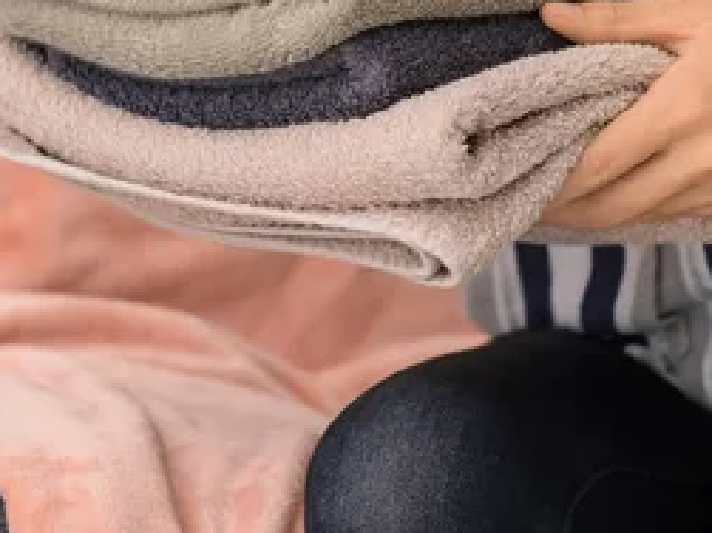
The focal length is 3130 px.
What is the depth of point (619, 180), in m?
1.280
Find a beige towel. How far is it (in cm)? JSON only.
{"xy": [361, 171], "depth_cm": 121.3}
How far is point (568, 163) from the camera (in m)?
1.253
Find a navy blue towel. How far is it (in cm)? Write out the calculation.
Location: (321, 77)
Opposite edges: (60, 77), (565, 43)
Size in the image = √((565 - 60)² + (77 - 43)²) = 506 px
Physical size ≈ 20.2 cm
Distance = focal length × physical size / size in the image = 3130 × 20.2 / 506 = 125.0 cm
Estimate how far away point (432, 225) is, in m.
1.204
